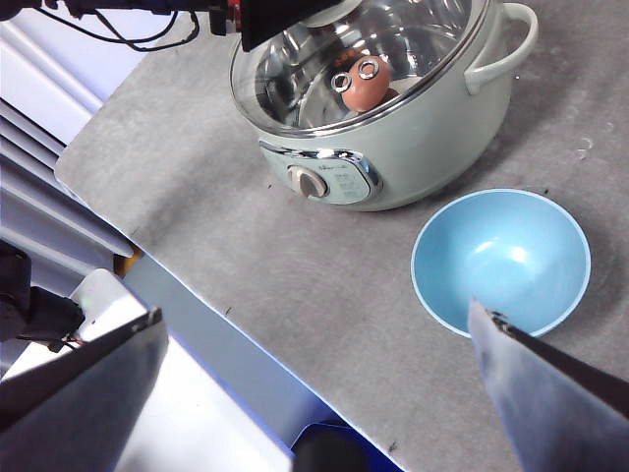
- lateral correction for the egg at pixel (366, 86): right
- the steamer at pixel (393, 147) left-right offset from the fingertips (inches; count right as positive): 2
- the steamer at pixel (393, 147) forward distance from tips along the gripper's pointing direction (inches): 9
